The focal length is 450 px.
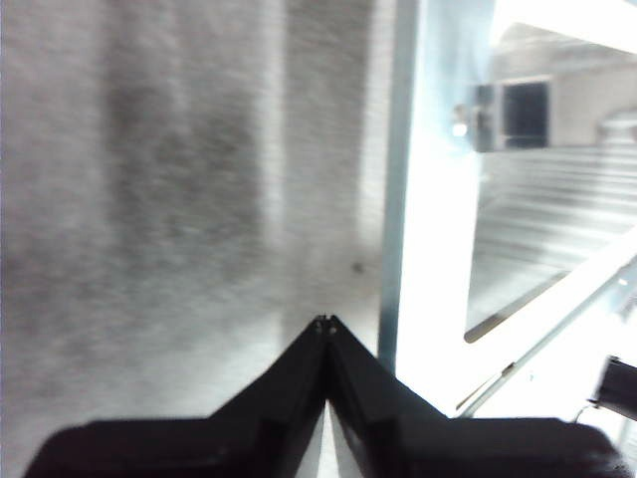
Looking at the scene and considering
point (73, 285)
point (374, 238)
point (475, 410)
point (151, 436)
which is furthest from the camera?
point (475, 410)

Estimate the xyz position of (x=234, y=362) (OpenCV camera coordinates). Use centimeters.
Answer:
(-2.7, 3.7, 13.6)

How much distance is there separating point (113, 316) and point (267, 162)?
0.183 feet

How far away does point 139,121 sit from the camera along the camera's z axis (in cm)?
9.9

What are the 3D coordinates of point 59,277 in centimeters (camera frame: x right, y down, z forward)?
(-5.6, 0.8, 9.6)

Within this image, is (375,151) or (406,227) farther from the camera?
(375,151)

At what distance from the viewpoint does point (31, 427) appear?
9.9cm

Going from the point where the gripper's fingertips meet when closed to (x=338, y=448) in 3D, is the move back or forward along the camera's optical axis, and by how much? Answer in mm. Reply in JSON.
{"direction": "back", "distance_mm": 19}

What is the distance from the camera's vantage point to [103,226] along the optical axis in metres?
0.099

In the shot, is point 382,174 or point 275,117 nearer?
point 275,117

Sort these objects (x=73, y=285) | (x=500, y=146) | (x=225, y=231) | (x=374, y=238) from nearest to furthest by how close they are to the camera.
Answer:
(x=73, y=285) → (x=225, y=231) → (x=500, y=146) → (x=374, y=238)

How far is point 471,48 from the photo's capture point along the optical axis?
117 mm

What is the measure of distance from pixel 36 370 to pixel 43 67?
2.45 inches

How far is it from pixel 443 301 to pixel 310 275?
44 mm

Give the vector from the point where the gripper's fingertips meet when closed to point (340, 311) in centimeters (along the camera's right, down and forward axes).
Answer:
(0.4, -0.3, 4.2)

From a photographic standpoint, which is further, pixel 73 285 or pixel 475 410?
pixel 475 410

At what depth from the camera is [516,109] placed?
0.500 ft

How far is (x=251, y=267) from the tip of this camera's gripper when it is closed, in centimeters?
3.3

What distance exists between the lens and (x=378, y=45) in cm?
14.5

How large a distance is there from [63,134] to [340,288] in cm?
10.0

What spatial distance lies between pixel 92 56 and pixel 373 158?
0.093 meters

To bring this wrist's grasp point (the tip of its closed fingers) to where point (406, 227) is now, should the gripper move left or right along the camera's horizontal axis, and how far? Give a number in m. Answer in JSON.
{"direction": "right", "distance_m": 0.019}

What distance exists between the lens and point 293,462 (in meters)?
0.077

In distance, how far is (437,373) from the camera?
0.466ft

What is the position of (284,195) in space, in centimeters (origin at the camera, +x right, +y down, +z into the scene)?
(-1.3, -1.3, 13.5)

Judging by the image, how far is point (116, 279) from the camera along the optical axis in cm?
10.4

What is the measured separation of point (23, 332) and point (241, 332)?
2.21 inches
